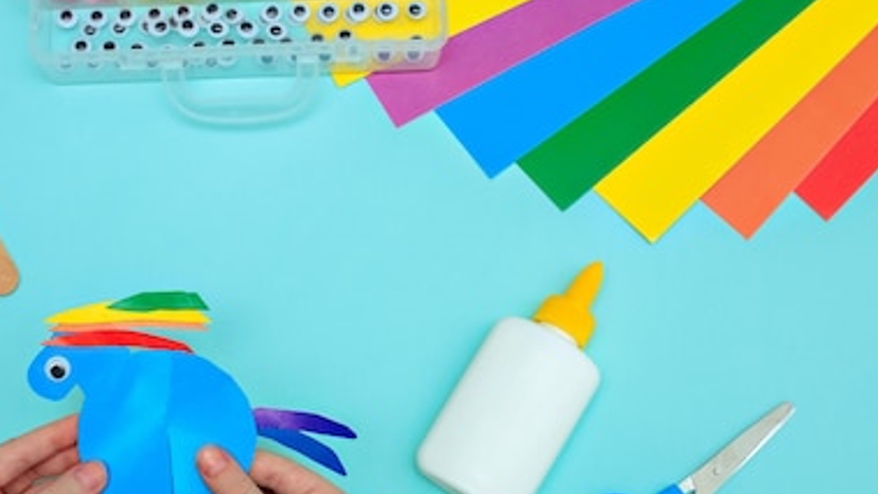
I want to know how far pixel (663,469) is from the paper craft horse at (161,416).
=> Approximately 268 millimetres.
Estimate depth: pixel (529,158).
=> Approximately 940 millimetres.
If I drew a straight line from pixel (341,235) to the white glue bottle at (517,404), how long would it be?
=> Approximately 149 millimetres.
